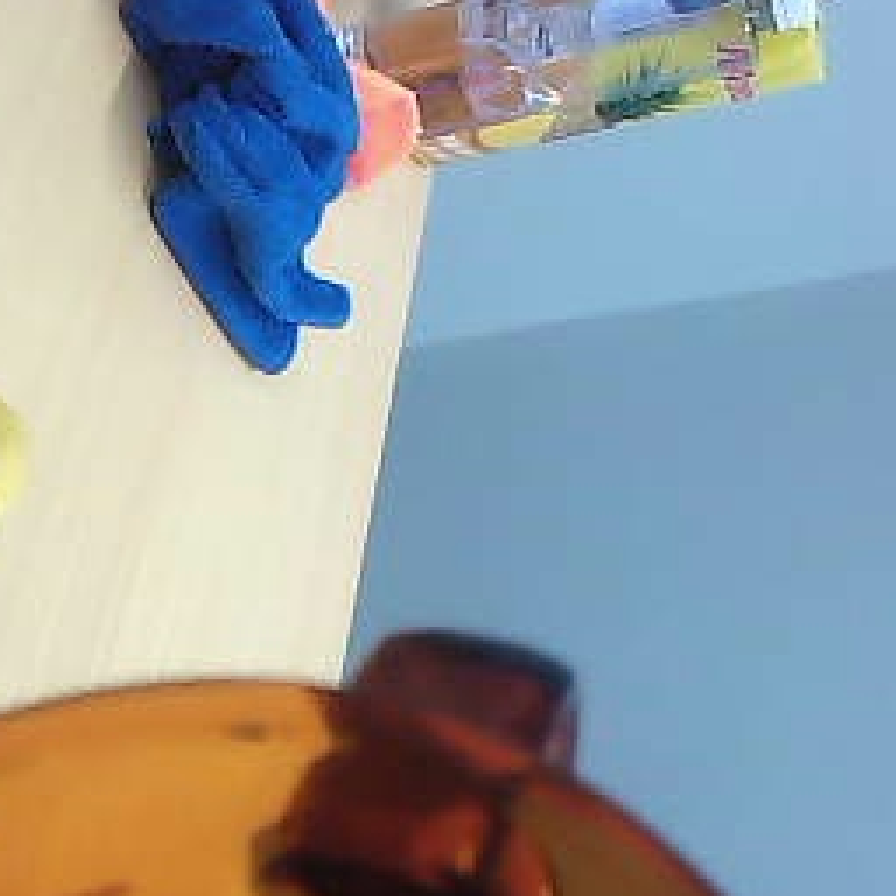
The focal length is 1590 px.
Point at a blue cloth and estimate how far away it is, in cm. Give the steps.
Location: (253, 131)
Endpoints: (155, 157), (359, 127)
Apparent size = √((359 − 155)² + (157 − 127)²) = 206 px
True size ≈ 8.0 cm
Depth = focal length × true size / apparent size = 1590 × 8.0 / 206 = 61.7 cm
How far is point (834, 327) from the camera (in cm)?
235.0
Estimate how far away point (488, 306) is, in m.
2.53
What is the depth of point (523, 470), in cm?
236.0
